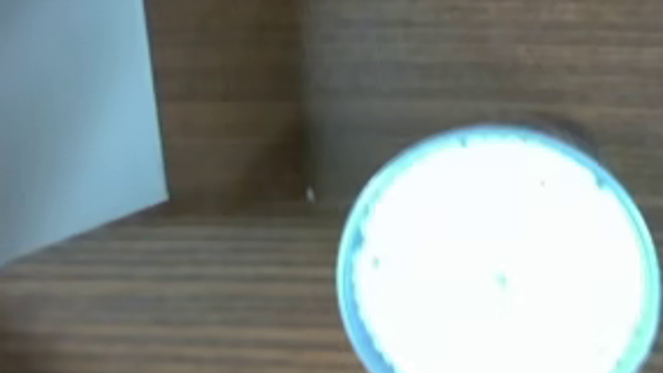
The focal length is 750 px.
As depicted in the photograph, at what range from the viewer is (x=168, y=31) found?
285 millimetres

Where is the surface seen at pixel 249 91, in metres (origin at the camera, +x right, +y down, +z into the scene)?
(-0.028, -0.034, 0.279)

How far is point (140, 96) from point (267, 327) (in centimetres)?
9.8

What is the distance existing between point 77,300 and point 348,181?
12.6 centimetres

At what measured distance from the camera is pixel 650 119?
23.7cm

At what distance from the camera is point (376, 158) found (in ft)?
0.883

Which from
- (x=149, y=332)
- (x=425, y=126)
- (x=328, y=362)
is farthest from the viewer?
(x=149, y=332)

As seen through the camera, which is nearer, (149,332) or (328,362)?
(328,362)

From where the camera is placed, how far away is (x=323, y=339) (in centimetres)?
28.9

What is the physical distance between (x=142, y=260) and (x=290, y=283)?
6.1 centimetres

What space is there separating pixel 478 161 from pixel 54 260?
20.6 cm

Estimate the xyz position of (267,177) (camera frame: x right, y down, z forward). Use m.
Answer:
(-0.022, -0.003, 0.283)

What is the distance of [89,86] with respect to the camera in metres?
0.257

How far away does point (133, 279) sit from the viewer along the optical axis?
1.013 ft

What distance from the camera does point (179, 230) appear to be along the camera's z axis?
0.299 m

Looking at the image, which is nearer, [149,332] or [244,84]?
[244,84]

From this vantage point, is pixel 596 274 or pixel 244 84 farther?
pixel 244 84

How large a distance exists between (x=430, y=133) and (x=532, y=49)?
4.5cm

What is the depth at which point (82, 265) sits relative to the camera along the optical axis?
315mm

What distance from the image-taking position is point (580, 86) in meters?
0.242

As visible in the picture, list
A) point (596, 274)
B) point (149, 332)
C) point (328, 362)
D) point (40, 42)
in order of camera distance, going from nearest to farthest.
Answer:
point (596, 274)
point (40, 42)
point (328, 362)
point (149, 332)

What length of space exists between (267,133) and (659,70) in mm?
138

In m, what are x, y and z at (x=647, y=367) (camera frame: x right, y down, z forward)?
(0.112, 0.064, 0.252)
